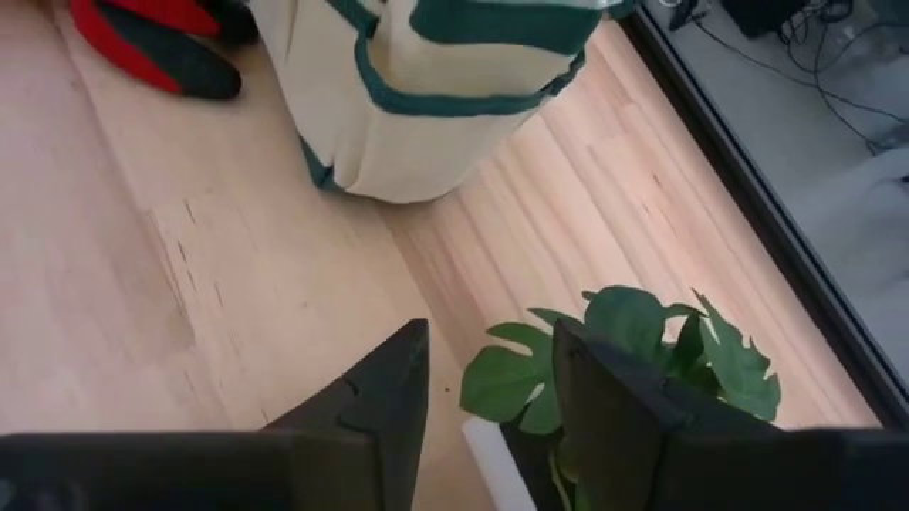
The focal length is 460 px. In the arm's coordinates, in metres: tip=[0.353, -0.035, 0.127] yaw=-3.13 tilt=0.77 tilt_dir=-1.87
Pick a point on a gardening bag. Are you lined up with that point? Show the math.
Gardening bag: at (418, 77)
Where the gripper would land if lowered straight down: (392, 387)
Offset right in the picture ≈ -0.014 m, after correcting for the viewing angle (in raw pixels, the point is right of the landing spot)
Offset up in the picture ≈ 0.101 m
Picture right, in the arm's axes = (cos(yaw), sin(yaw)) = (cos(-3.13), sin(-3.13)) = (-1.000, -0.012)
Picture up, in the arm's axes = (-sin(yaw), cos(yaw)) = (0.012, -1.000)
Move = offset right × picture right + offset up × picture up = -0.014 × (-1.000, -0.012) + 0.101 × (0.012, -1.000) = (0.015, -0.101) m
Goal = tip + move = (0.353, -0.035) + (0.015, -0.101) = (0.368, -0.136) m
Length of the move = √(0.015² + (-0.101)²) = 0.102 m
Lined up (within 0.02 m)? 0.102 ≥ 0.02, so no
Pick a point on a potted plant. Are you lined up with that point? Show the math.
Potted plant: at (720, 364)
Where the gripper would land if lowered straight down: (392, 387)
Offset right in the picture ≈ 0.089 m
Offset up in the picture ≈ 0.000 m
Picture right, in the arm's axes = (cos(yaw), sin(yaw)) = (cos(-3.13), sin(-3.13)) = (-1.000, -0.012)
Picture up, in the arm's axes = (-sin(yaw), cos(yaw)) = (0.012, -1.000)
Move = offset right × picture right + offset up × picture up = 0.089 × (-1.000, -0.012) + 0.000 × (0.012, -1.000) = (-0.089, -0.001) m
Goal = tip + move = (0.353, -0.035) + (-0.089, -0.001) = (0.264, -0.036) m
Length of the move = √((-0.089)² + (-0.001)²) = 0.089 m
Lined up (within 0.02 m)? 0.089 ≥ 0.02, so no
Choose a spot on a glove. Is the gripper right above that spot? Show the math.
Glove: at (134, 29)
Where the gripper would land if lowered straight down: (392, 387)
Offset right in the picture ≈ -0.143 m
Offset up in the picture ≈ 0.163 m
Picture right, in the arm's axes = (cos(yaw), sin(yaw)) = (cos(-3.13), sin(-3.13)) = (-1.000, -0.012)
Picture up, in the arm's axes = (-sin(yaw), cos(yaw)) = (0.012, -1.000)
Move = offset right × picture right + offset up × picture up = -0.143 × (-1.000, -0.012) + 0.163 × (0.012, -1.000) = (0.145, -0.161) m
Goal = tip + move = (0.353, -0.035) + (0.145, -0.161) = (0.498, -0.196) m
Length of the move = √(0.145² + (-0.161)²) = 0.217 m
Lined up (within 0.02 m)? 0.217 ≥ 0.02, so no
